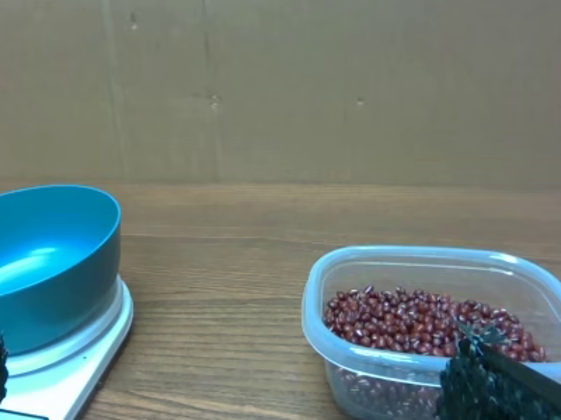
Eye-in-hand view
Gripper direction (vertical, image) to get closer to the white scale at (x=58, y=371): down.
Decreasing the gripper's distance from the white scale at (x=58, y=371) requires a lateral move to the left.
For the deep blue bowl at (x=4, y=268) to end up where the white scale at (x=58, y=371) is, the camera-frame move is 8.1 cm right, 5.8 cm down and 8.7 cm back.
